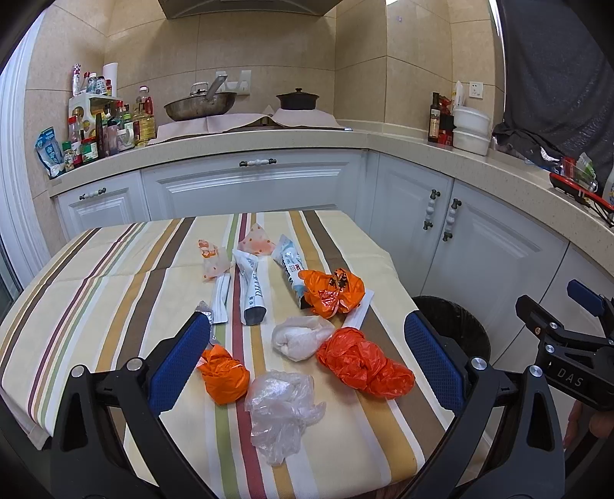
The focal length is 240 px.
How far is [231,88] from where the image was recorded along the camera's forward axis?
3.087 ft

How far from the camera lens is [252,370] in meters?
0.204

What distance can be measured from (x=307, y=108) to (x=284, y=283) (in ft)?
2.892

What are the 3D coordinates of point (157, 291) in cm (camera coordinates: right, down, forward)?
(-21.8, 6.4, 28.9)

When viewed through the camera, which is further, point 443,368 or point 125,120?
point 125,120

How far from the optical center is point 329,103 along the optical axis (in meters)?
1.206

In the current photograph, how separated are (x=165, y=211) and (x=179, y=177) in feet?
0.416

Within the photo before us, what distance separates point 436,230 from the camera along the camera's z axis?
59.9 centimetres

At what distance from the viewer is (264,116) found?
69.0 cm

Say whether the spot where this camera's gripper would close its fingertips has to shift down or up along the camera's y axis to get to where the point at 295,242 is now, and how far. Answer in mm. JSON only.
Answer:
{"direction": "up", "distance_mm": 46}

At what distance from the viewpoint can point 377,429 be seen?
5.96 inches

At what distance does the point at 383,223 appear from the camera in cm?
83.7

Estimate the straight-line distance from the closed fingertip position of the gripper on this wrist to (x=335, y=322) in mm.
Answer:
147

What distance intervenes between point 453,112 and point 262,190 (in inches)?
34.94

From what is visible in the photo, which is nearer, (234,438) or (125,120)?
(234,438)

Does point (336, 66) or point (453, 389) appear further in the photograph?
point (336, 66)

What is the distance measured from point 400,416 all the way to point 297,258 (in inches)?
9.54

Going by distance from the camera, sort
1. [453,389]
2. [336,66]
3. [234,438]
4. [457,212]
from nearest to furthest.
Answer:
1. [453,389]
2. [234,438]
3. [457,212]
4. [336,66]

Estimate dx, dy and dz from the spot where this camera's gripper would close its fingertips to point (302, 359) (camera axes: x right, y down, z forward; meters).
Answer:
(-0.006, 0.071, 0.079)

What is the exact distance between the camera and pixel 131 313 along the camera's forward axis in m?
0.245

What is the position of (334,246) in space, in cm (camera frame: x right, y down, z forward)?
(4.6, -0.3, 41.5)

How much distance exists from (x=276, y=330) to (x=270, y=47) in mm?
1370

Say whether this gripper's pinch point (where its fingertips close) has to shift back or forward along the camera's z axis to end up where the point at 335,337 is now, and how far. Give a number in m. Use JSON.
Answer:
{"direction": "forward", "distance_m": 0.070}

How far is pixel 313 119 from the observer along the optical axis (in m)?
0.832

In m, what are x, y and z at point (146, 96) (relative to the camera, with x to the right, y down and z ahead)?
(-0.710, -0.665, 0.691)

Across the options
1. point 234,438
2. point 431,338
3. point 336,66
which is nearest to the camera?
point 431,338

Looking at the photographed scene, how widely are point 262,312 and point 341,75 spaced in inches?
52.47
